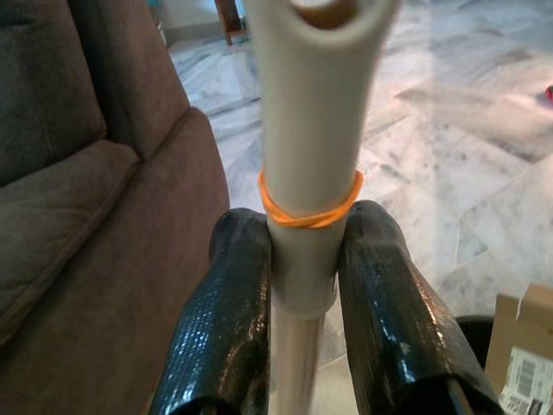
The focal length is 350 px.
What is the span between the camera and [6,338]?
0.409m

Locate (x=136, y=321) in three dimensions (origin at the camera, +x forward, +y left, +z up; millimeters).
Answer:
(607, 248, -199)

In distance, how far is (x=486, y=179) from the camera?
1.070 meters

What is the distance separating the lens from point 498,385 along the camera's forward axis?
1.623ft

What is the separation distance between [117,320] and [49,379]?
0.397 ft

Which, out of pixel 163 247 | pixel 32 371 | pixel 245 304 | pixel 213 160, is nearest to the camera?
pixel 245 304

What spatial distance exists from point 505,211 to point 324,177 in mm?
1099

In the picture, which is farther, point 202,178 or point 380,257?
point 202,178

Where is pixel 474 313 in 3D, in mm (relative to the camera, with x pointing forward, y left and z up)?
(799, -448, -244)

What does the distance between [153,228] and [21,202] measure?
0.659 feet

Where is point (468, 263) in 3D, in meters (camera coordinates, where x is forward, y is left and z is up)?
(0.888, -0.482, -0.144)

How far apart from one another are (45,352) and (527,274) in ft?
3.212

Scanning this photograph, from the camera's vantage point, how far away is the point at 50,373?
1.497ft

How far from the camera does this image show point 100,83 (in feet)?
1.902

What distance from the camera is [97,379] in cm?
53.4

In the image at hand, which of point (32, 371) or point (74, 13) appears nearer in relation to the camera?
point (32, 371)

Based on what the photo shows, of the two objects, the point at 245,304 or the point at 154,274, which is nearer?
the point at 245,304

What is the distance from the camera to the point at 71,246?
494mm

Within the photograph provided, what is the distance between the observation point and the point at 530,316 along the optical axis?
0.457m

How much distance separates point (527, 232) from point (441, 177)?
287 mm

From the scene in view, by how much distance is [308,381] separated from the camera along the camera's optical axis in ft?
0.454

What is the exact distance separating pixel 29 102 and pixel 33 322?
32.0 cm

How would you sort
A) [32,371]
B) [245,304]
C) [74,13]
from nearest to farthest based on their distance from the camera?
[245,304], [32,371], [74,13]
